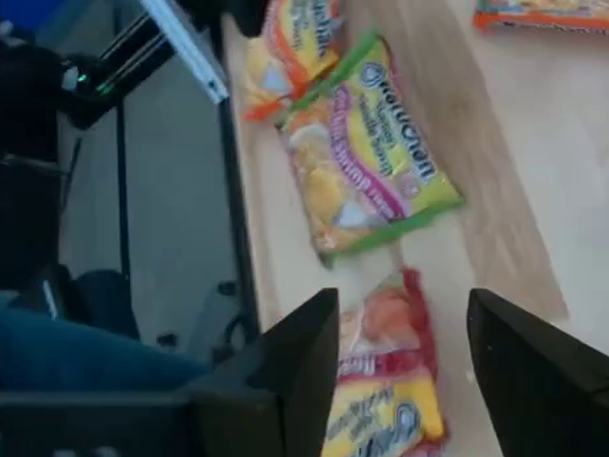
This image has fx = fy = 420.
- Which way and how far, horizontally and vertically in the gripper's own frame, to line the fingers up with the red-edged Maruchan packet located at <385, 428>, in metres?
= right: 0.001, down: 0.135
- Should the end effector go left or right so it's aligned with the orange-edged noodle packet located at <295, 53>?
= left
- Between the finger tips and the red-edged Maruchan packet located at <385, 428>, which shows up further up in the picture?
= the finger tips
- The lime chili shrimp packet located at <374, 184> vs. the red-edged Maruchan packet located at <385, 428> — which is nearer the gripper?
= red-edged Maruchan packet
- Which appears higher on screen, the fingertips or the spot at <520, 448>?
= the fingertips
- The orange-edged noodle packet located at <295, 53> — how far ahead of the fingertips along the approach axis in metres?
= 0.291
